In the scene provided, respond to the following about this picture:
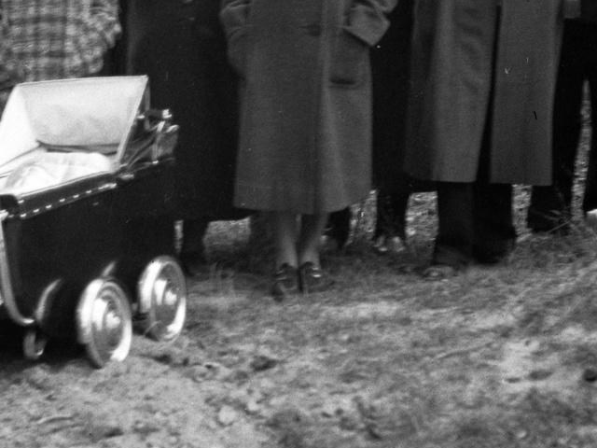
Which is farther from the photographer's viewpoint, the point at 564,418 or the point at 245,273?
the point at 245,273

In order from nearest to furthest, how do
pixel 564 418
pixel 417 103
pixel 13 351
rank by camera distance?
pixel 564 418
pixel 13 351
pixel 417 103

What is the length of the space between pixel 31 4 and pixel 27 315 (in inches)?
63.6

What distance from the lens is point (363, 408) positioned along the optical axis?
5341 millimetres

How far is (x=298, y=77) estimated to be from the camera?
6.72m

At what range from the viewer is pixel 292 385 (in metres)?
5.62

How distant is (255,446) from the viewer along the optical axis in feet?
16.9

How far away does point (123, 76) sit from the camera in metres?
6.66

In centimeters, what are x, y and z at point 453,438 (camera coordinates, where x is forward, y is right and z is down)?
(503, 43, 60)

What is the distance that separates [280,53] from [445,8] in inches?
28.5

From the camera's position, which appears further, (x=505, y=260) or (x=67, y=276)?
(x=505, y=260)

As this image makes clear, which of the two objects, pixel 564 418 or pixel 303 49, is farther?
pixel 303 49

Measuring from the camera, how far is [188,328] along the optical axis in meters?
6.35

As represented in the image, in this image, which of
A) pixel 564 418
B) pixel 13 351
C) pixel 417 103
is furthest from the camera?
pixel 417 103

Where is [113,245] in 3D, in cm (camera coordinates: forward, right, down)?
(584, -61, 7)

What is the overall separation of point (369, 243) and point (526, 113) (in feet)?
3.78

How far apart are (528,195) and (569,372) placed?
3.80 meters

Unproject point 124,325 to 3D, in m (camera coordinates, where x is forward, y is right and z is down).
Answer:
(5.82, -0.57, 0.33)

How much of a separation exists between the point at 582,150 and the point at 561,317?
13.3 feet

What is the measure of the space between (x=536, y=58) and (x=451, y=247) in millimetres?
823

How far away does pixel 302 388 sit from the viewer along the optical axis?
558 cm

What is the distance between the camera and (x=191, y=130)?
23.0 ft

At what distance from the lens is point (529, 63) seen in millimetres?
6983
